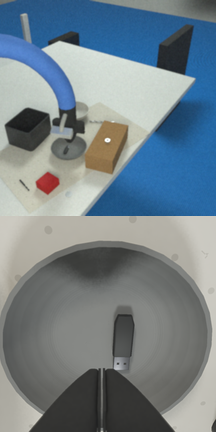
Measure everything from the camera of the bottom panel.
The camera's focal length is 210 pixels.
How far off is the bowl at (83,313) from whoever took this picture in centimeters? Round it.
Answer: 15 cm
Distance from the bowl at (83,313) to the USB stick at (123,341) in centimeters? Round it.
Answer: 3 cm
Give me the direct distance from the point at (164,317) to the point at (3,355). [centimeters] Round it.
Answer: 11 cm
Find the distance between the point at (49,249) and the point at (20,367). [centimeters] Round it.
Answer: 8 cm
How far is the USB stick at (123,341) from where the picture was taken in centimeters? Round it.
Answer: 15 cm
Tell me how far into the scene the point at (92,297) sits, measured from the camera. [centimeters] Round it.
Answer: 14 cm
